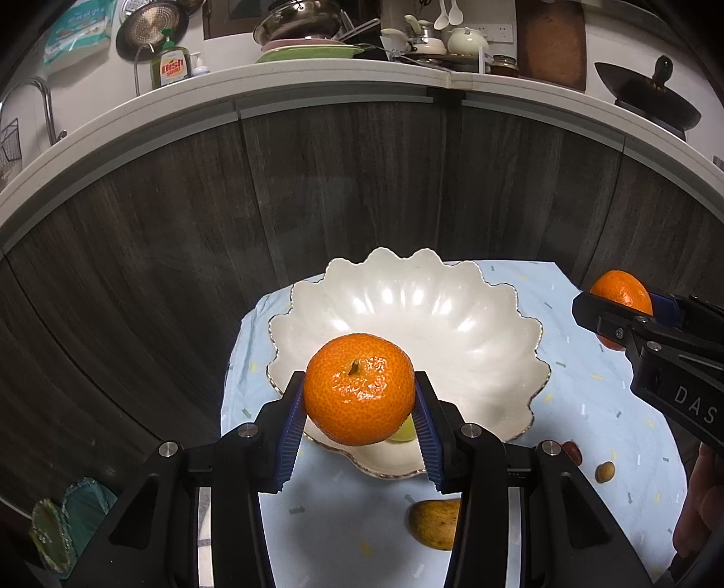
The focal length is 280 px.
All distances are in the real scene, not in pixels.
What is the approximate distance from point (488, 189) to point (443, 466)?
59.4 centimetres

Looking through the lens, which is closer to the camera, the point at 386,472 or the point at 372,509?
the point at 386,472

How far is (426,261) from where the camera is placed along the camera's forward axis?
356mm

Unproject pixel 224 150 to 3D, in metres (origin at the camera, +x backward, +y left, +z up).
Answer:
(-0.291, 0.176, 0.206)

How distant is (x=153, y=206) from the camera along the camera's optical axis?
267 millimetres

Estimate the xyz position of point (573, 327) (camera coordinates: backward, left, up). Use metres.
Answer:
(-0.326, -0.321, -0.030)

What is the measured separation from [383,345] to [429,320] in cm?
26.0

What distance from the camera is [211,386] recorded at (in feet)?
1.577

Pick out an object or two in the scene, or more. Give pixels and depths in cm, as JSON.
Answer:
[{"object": "mandarin", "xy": [360, 398], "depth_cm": 9.1}, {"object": "white scalloped bowl", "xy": [453, 317], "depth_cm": 34.5}, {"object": "yellow fruit", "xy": [435, 523], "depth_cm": 16.3}]

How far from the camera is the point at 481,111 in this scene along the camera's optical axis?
0.417 m

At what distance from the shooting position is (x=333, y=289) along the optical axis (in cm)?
34.0

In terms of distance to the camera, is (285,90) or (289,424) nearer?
(289,424)

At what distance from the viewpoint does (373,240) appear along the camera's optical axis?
562mm

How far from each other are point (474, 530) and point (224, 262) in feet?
1.394

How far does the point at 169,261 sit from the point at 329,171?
28.3 cm

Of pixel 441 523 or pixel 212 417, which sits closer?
pixel 441 523

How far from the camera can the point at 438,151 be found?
1.756 feet

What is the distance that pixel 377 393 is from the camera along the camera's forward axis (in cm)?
9.2
